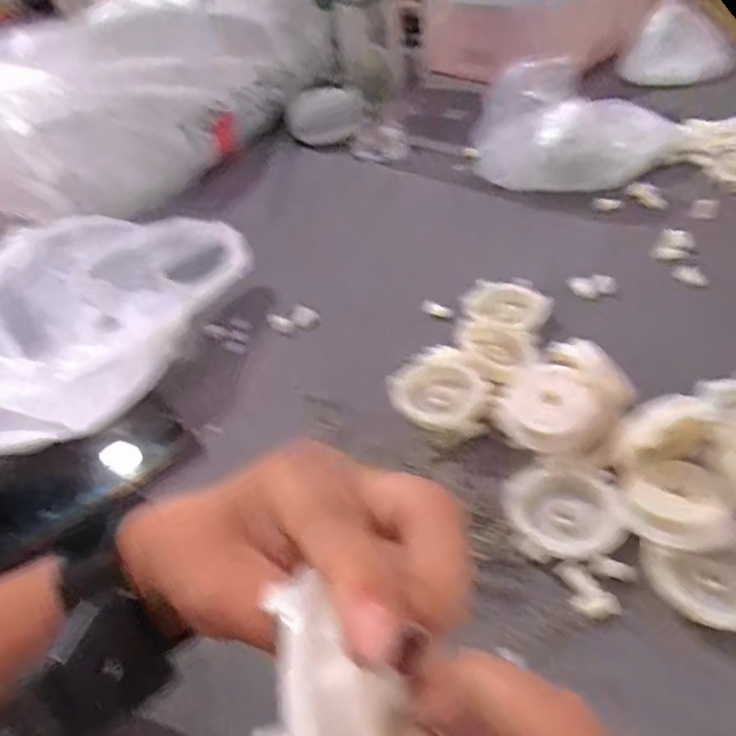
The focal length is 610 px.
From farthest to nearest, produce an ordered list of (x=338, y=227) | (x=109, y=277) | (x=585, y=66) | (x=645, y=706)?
(x=585, y=66) > (x=338, y=227) > (x=109, y=277) > (x=645, y=706)

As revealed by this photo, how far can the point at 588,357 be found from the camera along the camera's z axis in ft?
1.22

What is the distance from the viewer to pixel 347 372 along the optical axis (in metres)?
0.71

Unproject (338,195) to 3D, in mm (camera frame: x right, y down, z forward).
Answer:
(-35, -200, 706)

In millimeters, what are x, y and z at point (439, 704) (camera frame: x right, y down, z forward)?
(16, 74, 134)

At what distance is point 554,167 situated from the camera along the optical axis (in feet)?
1.90

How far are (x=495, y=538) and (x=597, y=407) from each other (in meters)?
0.10

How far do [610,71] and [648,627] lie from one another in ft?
2.75

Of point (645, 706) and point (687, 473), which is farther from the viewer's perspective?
point (687, 473)

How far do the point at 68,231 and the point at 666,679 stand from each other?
1.631 feet

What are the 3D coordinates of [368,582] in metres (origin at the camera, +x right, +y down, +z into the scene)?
(0.000, 0.047, 0.132)

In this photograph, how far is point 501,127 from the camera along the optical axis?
2.013 ft

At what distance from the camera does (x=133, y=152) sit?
0.67m

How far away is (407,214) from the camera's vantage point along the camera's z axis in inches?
28.16

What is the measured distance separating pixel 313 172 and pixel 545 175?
26.2 cm

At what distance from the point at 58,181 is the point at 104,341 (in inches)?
10.91

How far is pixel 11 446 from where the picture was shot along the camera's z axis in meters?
0.41

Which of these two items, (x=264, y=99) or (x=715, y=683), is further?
(x=264, y=99)

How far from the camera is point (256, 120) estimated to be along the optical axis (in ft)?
2.51

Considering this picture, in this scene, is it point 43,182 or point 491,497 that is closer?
point 491,497

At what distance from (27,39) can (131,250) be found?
1.594 ft

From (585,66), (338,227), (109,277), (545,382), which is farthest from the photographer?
(585,66)

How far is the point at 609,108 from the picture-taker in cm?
59.1
